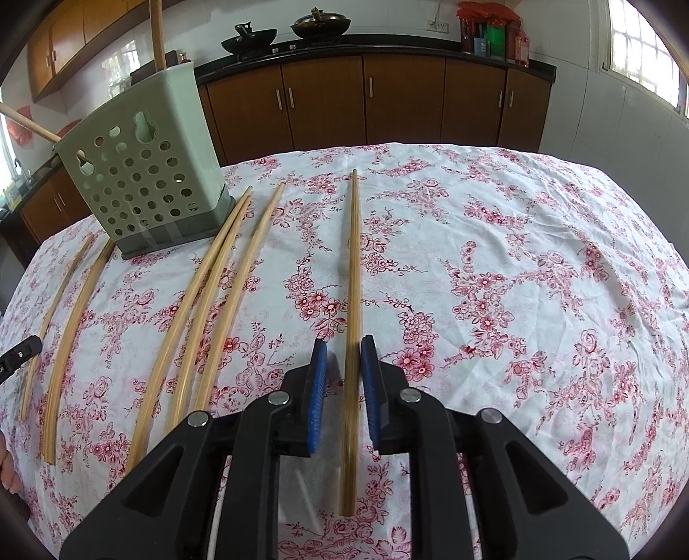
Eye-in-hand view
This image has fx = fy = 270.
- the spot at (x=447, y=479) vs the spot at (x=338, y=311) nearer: the spot at (x=447, y=479)
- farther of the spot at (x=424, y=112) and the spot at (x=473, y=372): the spot at (x=424, y=112)
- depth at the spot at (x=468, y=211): 0.199 metres
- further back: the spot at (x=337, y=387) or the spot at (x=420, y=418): the spot at (x=337, y=387)
